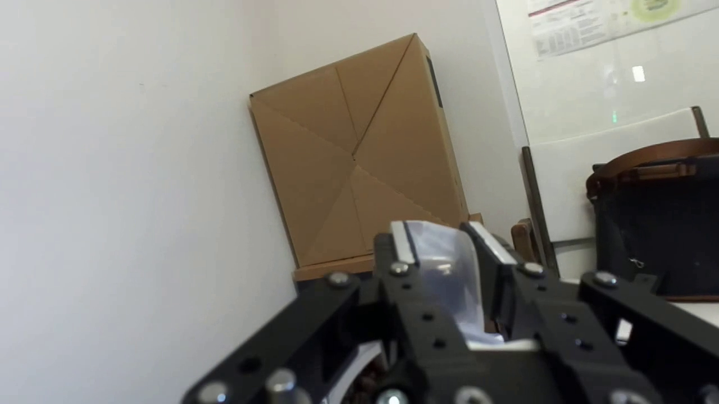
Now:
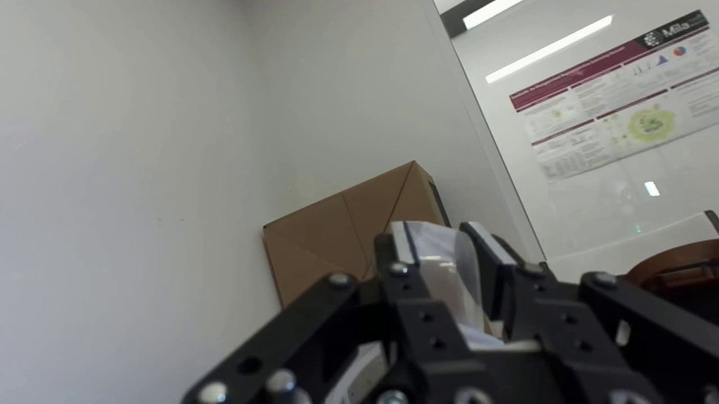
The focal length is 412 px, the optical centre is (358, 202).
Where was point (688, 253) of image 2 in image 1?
[667, 148]
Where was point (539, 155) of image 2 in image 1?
[534, 28]
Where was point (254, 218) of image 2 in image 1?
[239, 86]
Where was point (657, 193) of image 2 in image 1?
[643, 79]
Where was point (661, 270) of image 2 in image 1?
[639, 164]
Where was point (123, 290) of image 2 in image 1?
[115, 162]
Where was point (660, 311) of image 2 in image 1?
on the gripper
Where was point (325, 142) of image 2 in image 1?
[314, 0]
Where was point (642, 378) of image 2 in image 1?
on the gripper
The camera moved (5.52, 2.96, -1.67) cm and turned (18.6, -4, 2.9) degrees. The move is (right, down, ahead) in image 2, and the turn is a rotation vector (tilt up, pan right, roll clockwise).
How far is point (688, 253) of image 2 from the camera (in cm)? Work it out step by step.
In image 1: (667, 148)
Lens distortion: small
Corrected for the turn = (667, 148) rotated by (-18.6, 4, -2.9) degrees = (716, 266)
Shift in x = 716 - 688 = 28 px
Pixels from centre = 716 - 358 = 358 px
Depth = (focal length * move right - pixels from centre * move ahead) / shift = (412 * 5.52 - 358 * (-1.67)) / 28 = (2274.24 - (-597.86)) / 28 = 2872.1 / 28 = 102.6 cm
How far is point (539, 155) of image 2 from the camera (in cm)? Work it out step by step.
In image 1: (534, 28)
Lens distortion: small
Corrected for the turn = (534, 28) rotated by (-18.6, 4, -2.9) degrees = (548, 159)
Shift in x = 548 - 539 = 9 px, too small to triangulate
Depth by eye ≈ 274.9 cm
